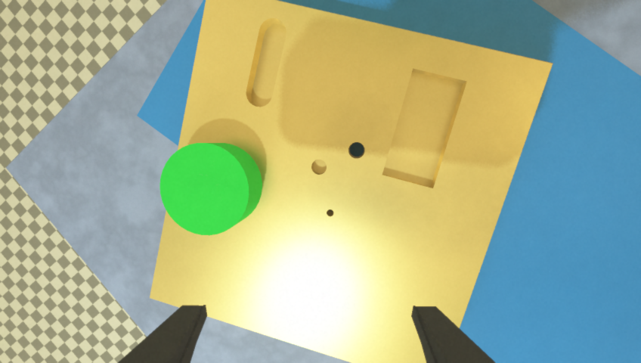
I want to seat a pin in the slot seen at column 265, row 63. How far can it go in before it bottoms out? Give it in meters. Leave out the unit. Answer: 0.010
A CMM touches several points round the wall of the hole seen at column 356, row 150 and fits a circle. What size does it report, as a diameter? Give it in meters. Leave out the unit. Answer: 0.010
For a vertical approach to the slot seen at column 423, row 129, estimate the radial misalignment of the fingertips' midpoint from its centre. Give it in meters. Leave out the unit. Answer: 0.085
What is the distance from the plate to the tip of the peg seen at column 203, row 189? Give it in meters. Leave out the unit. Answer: 0.026
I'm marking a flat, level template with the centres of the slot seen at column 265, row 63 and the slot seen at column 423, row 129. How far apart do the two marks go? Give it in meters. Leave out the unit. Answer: 0.105
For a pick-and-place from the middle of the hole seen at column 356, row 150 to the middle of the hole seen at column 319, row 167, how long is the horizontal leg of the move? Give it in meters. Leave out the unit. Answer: 0.026
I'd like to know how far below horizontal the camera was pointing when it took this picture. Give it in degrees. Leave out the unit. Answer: 80
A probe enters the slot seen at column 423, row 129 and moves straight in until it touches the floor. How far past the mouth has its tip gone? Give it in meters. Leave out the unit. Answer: 0.008
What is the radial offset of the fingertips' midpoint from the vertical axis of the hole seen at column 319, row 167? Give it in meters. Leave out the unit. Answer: 0.043
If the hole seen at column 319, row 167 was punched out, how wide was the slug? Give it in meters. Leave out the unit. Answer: 0.010
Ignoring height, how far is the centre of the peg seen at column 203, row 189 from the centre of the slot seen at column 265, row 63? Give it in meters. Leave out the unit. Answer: 0.083
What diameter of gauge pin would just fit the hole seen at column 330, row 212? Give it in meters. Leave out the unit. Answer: 0.005
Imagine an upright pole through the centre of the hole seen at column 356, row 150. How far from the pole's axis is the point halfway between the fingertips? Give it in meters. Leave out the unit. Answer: 0.055
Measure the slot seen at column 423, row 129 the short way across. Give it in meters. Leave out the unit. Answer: 0.032
